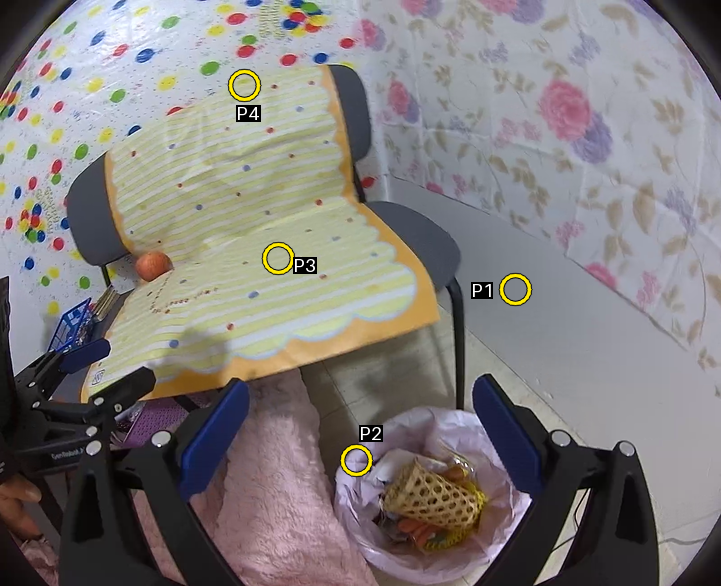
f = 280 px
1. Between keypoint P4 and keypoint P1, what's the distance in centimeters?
79.2 centimetres
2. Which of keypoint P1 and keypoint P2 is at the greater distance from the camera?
keypoint P1
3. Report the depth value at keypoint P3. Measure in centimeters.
44.2 centimetres
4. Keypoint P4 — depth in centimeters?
43.6 centimetres
